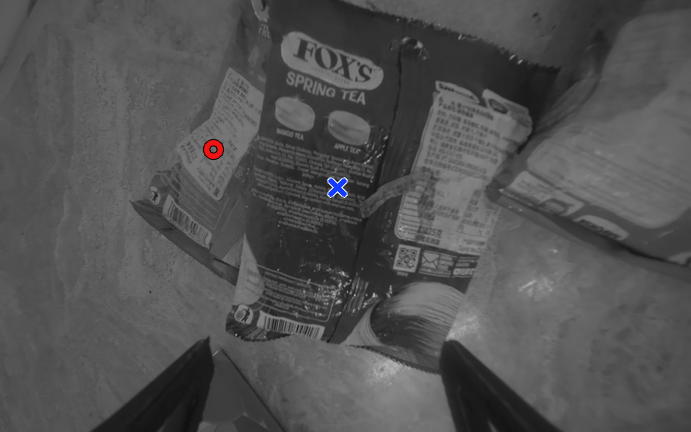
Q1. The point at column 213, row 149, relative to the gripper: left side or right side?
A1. Left

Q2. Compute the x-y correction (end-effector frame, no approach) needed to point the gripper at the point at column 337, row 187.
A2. Right by 0.006 m; up by 0.050 m

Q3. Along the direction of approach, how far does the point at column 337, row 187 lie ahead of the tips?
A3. 0.040 m

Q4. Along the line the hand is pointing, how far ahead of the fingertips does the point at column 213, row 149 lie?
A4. 0.074 m

